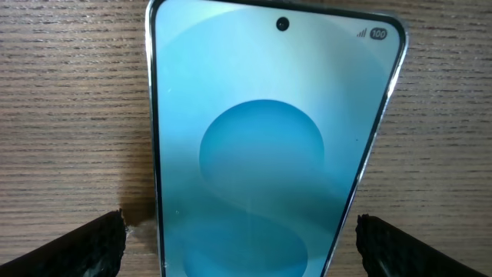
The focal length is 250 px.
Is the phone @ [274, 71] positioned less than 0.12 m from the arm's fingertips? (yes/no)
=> Yes
